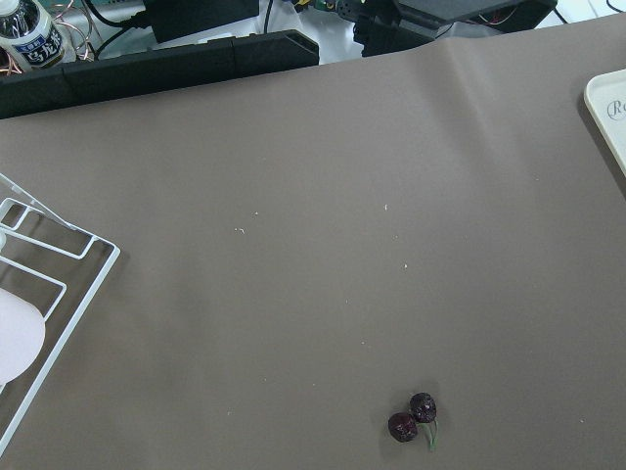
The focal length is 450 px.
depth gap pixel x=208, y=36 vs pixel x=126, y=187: 18.5 cm
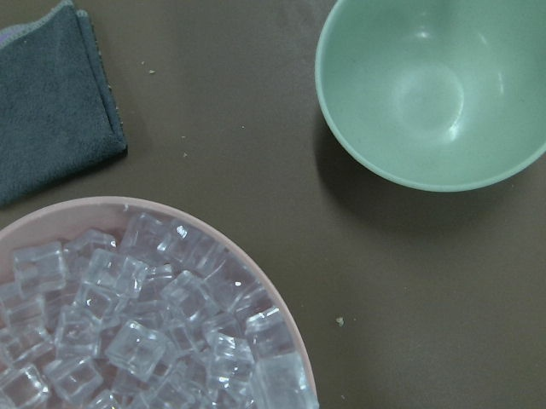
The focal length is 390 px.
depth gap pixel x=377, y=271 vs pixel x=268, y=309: 7.3 cm
